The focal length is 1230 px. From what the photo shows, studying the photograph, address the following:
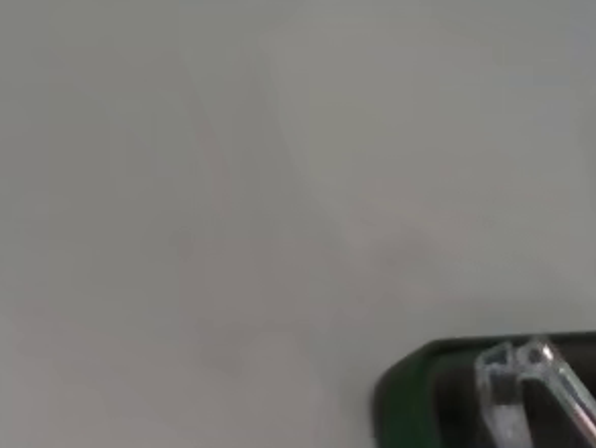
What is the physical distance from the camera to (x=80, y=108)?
216mm

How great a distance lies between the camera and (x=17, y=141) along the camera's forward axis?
0.21 meters

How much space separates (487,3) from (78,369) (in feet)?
0.47

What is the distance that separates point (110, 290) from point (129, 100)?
1.48 inches

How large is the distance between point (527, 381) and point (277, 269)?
0.05 metres

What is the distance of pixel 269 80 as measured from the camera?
0.792ft

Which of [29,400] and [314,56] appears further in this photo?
[314,56]

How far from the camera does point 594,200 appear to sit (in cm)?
27.5

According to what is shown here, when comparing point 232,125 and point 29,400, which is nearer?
point 29,400

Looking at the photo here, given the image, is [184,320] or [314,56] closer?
[184,320]

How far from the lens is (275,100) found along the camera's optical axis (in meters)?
0.24

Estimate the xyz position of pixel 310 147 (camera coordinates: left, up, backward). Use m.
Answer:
(-0.002, 0.015, -0.239)

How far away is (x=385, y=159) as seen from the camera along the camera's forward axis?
0.25 metres

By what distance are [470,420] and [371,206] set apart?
0.05m

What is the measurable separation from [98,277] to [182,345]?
18 mm

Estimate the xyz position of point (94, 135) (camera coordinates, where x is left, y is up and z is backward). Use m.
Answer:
(0.036, 0.015, -0.215)

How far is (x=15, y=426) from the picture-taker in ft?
0.61

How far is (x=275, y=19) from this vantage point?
249mm

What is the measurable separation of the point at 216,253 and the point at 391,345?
38 millimetres

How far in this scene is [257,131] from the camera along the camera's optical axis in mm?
234

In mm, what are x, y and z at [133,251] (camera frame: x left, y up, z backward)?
(28, -5, -209)
